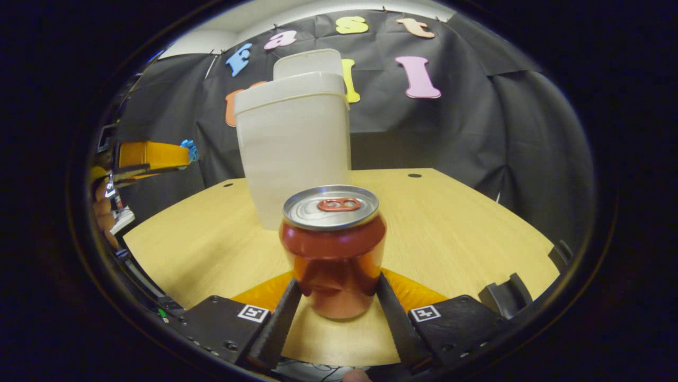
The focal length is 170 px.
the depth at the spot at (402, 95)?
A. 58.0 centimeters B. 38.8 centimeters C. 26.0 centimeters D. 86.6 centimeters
A

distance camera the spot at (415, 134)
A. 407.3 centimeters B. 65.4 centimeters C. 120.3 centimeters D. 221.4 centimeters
B

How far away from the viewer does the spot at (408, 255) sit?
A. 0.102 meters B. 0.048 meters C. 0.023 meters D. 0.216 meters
D

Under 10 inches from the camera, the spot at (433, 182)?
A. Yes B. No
B

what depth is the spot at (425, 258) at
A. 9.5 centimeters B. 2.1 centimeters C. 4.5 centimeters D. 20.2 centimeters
D

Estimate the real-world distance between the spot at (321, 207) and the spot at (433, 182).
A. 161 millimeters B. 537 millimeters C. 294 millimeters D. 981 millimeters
B

